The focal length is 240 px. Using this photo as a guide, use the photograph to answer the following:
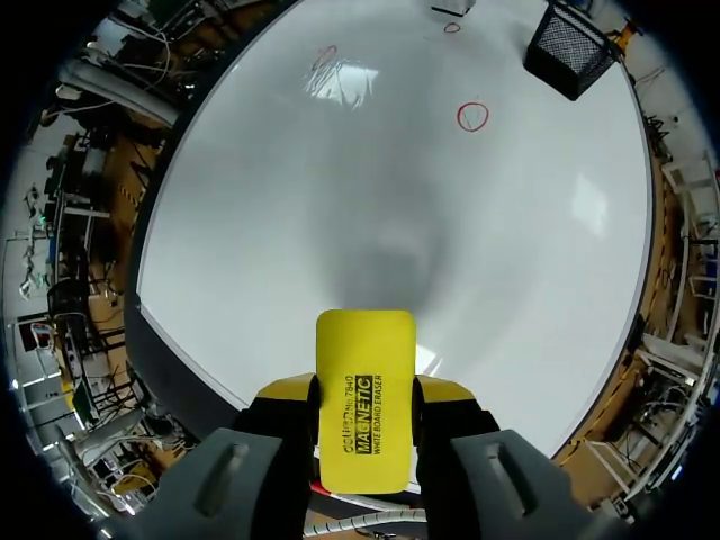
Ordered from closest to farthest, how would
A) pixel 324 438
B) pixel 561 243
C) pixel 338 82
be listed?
pixel 324 438 → pixel 561 243 → pixel 338 82

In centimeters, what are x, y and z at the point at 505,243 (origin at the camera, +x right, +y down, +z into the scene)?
(10.6, -2.4, 15.6)

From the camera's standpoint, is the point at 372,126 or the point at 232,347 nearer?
the point at 372,126

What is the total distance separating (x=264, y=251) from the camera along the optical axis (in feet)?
0.609

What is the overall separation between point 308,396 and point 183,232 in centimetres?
23.5

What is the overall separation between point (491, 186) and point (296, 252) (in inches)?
6.35

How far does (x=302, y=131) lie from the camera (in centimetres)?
17.6

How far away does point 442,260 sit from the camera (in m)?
0.165

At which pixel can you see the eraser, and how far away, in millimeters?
(362, 395), 93 millimeters

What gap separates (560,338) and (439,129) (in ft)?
0.673

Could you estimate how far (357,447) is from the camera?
86 millimetres

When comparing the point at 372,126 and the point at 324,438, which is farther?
the point at 372,126

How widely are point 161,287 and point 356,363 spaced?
27.6 centimetres

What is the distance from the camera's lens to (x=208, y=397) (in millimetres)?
209

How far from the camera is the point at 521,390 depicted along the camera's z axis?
158 millimetres

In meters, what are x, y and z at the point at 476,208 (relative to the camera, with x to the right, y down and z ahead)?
(0.082, -0.050, 0.158)

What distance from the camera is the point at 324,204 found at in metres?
0.176

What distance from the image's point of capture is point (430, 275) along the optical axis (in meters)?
0.167
